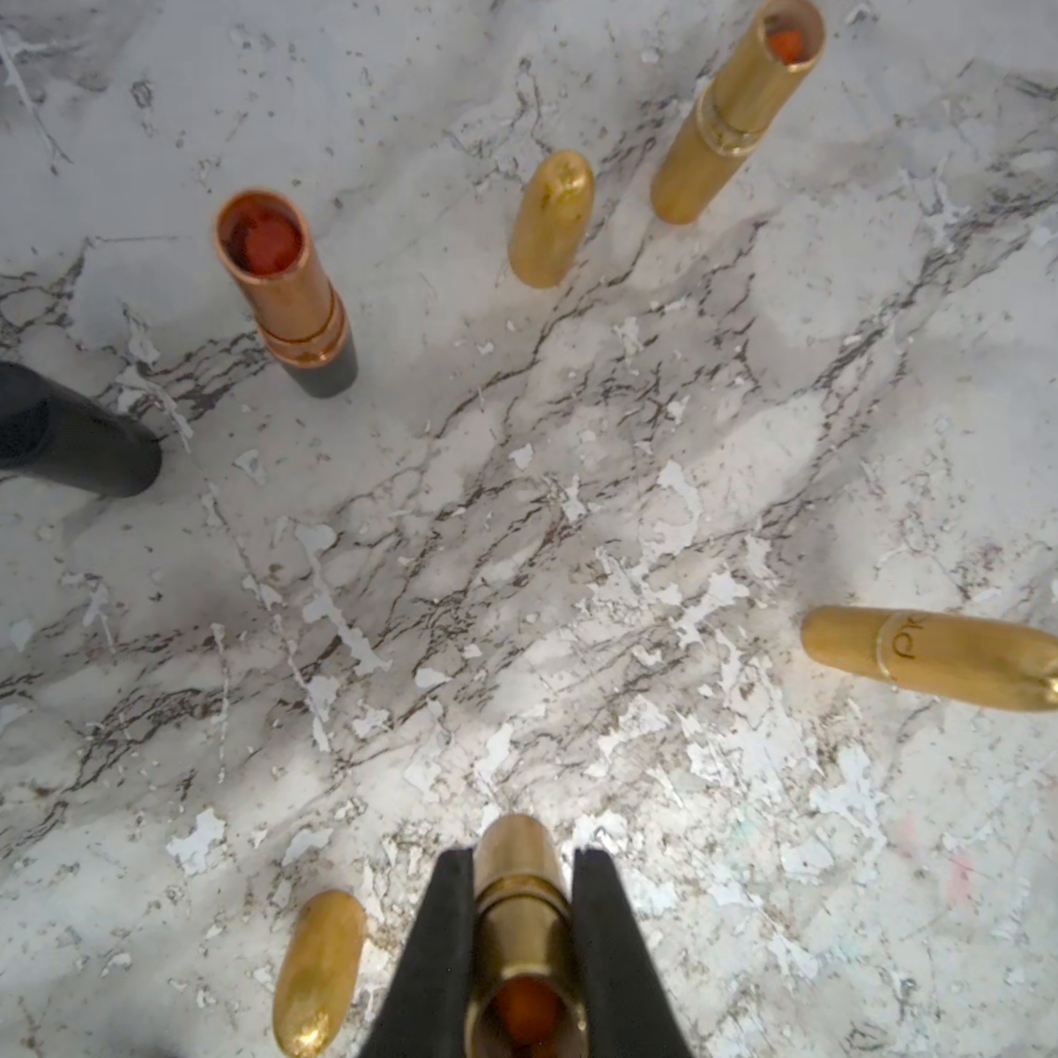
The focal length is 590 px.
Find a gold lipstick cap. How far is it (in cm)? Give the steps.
Pixel: (558, 200)
Opposite edges: (533, 286), (573, 151)
Span in the image = sqrt((573 - 533)^2 + (286 - 151)^2) = 141 px
Real span: about 3.6 cm
Depth = focal length * real span / span in the image = 590 * 3.6 / 141 = 15.1 cm
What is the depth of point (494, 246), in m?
0.173
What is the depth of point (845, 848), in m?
0.184
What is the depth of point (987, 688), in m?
0.128
